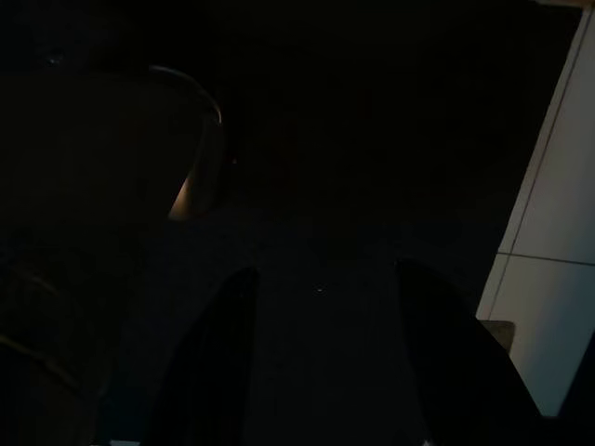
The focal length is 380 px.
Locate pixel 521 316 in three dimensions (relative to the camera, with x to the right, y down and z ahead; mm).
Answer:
(442, 198, 754)

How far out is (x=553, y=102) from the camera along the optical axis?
630mm

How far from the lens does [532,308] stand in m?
0.752

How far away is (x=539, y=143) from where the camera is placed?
64.8 centimetres

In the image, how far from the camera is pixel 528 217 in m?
0.688

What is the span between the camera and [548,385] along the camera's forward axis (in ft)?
2.656

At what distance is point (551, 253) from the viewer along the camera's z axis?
28.24 inches

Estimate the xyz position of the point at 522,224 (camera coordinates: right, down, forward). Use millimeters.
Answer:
(407, 12, 691)

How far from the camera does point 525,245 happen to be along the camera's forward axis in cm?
70.5

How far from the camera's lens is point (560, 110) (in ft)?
2.084

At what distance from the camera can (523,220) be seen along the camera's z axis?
0.689m
